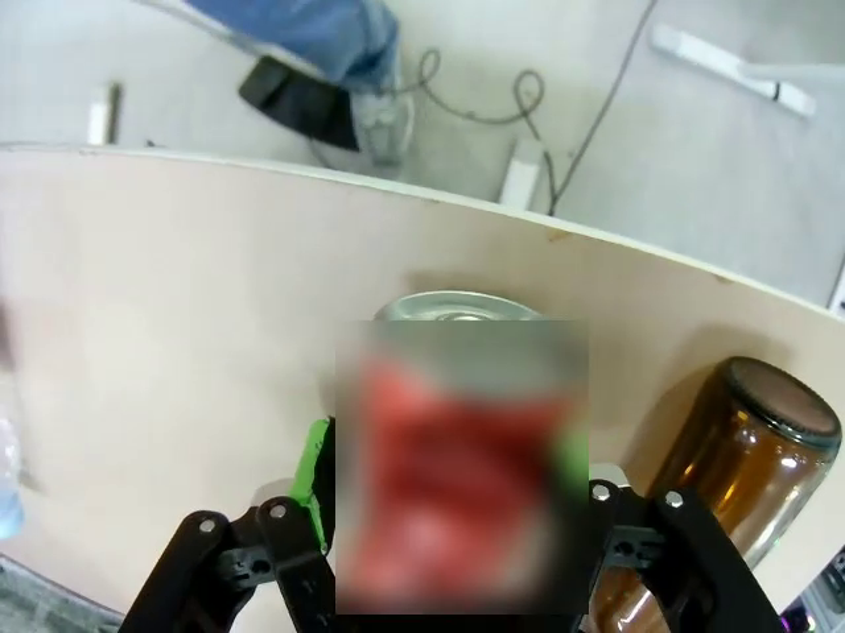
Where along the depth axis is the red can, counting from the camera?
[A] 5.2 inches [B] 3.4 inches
[A]
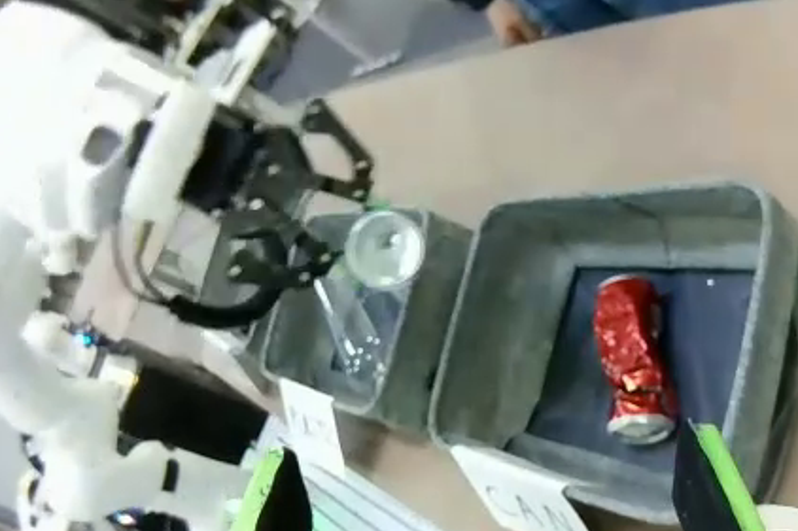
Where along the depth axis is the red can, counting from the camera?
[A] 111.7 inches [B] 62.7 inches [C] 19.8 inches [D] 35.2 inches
[C]
